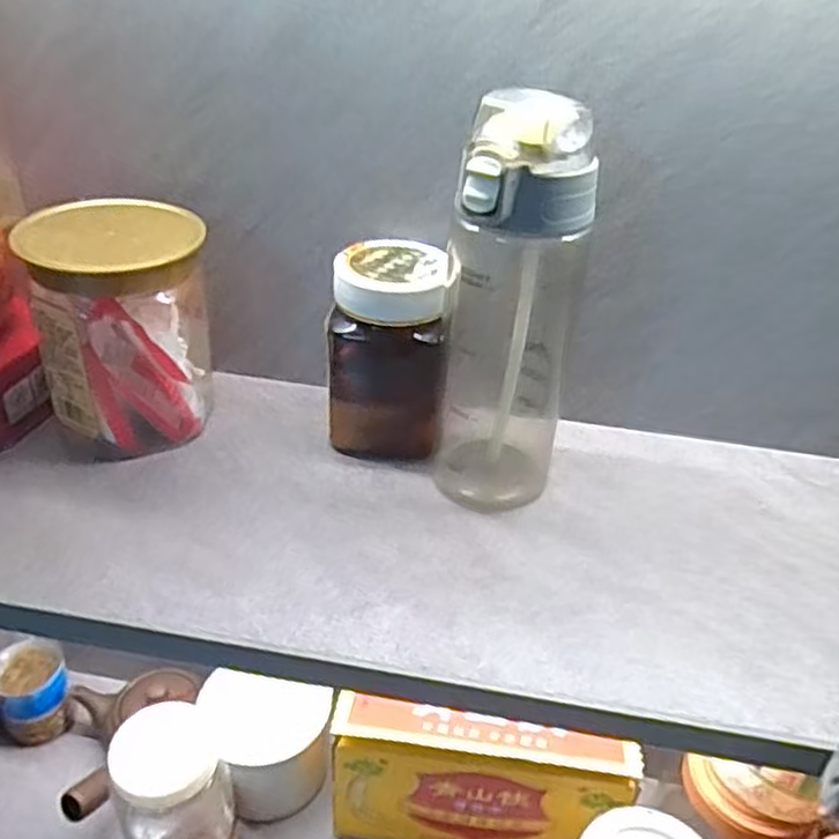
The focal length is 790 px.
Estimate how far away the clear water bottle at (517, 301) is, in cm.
41.3
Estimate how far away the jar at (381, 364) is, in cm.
46.6
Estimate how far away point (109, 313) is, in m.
0.421
